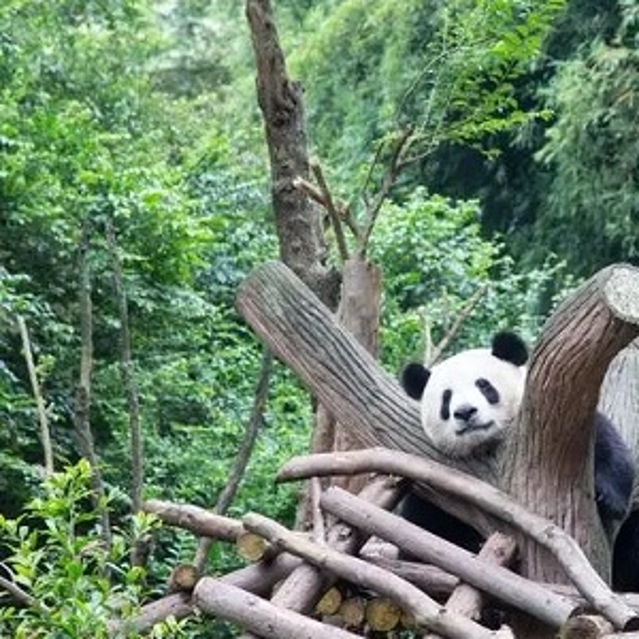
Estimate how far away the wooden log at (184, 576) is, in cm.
581.2
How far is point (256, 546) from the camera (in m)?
5.746
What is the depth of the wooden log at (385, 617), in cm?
564.5
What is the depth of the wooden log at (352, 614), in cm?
573.0
